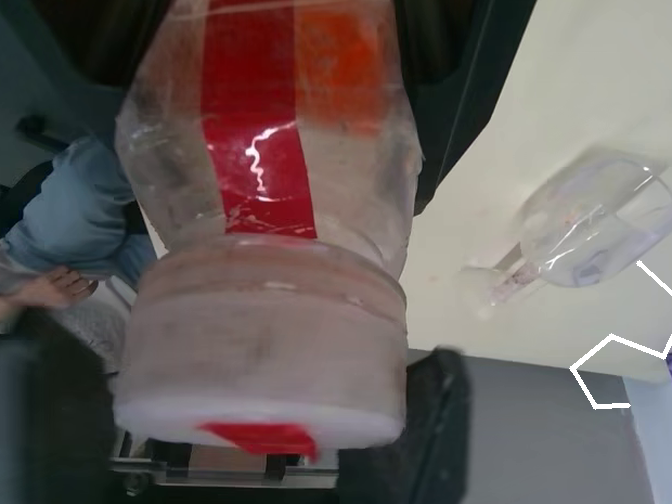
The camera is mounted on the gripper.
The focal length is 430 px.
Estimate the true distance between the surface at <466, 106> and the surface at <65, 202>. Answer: 0.946 m.
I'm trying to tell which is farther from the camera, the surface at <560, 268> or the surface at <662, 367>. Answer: The surface at <662, 367>.
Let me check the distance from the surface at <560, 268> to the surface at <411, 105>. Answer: 0.269 m.
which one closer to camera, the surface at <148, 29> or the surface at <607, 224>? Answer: The surface at <148, 29>.
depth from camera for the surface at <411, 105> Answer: 0.061 m.
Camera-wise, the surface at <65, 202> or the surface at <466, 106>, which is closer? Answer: The surface at <466, 106>.
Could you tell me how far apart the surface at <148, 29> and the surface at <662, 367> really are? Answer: 0.807 m.
